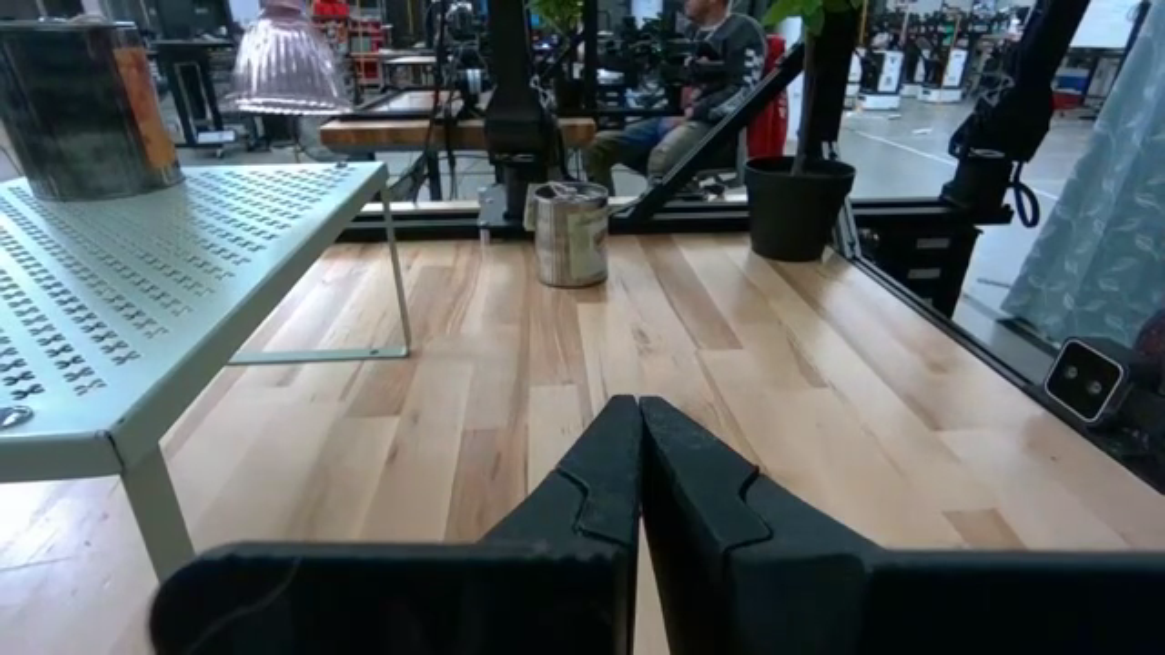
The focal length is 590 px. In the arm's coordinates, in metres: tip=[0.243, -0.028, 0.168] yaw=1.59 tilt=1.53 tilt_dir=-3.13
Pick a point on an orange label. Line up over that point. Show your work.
Orange label: pixel (131, 55)
Spot straight below the gripper: below the picture
Offset right in the picture ≈ -0.271 m
Offset up in the picture ≈ 0.276 m
Picture right, in the arm's axes = (cos(yaw), sin(yaw)) = (cos(1.59), sin(1.59)) = (-0.019, 1.000)
Picture up, in the arm's axes = (-sin(yaw), cos(yaw)) = (-1.000, -0.019)
Move = offset right × picture right + offset up × picture up = -0.271 × (-0.019, 1.000) + 0.276 × (-1.000, -0.019) = (-0.271, -0.276) m
Goal = tip + move = (0.243, -0.028) + (-0.271, -0.276) = (-0.028, -0.304) m
Distance to move = √((-0.271)² + (-0.276)²) = 0.387 m
Lined up before the move (within 0.02 m)? 0.387 ≥ 0.02, so no
